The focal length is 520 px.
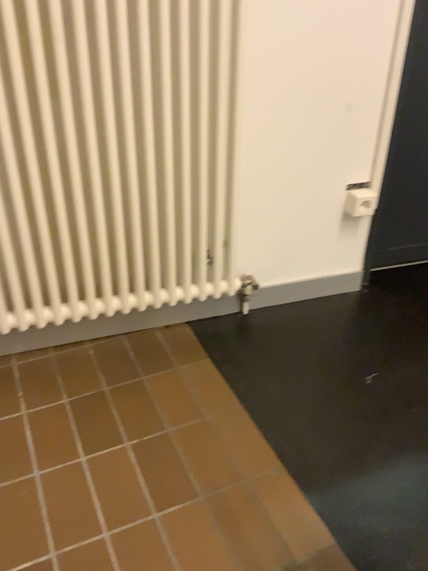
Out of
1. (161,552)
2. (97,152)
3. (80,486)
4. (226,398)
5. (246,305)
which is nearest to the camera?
(161,552)

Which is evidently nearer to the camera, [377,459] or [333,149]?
[377,459]

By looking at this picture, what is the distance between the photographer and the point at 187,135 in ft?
4.32

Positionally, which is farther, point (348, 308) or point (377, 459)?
point (348, 308)

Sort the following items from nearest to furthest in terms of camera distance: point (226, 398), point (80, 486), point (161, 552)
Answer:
point (161, 552), point (80, 486), point (226, 398)

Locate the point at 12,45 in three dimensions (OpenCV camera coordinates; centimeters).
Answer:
(-43, -51, 110)

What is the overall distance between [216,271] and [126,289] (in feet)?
0.87

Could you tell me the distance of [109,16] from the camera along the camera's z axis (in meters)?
1.14

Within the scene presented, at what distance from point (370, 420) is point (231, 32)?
1.01 m

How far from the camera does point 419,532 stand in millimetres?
1060

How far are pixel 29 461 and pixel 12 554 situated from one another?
22cm

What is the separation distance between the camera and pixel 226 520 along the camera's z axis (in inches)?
42.6

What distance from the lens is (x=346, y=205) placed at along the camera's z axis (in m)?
1.66

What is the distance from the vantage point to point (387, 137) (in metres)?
1.57

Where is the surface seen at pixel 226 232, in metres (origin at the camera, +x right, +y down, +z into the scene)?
(0.04, -0.15, 1.51)

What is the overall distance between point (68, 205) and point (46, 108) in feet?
0.81

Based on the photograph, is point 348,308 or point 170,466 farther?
point 348,308

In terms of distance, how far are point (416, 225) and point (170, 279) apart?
1.02 metres

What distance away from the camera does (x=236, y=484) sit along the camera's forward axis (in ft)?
3.80

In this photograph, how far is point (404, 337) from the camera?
1632mm

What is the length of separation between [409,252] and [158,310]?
3.38 ft

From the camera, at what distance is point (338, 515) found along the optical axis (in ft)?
3.59

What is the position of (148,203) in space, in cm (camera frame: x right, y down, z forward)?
(-18, -22, 140)
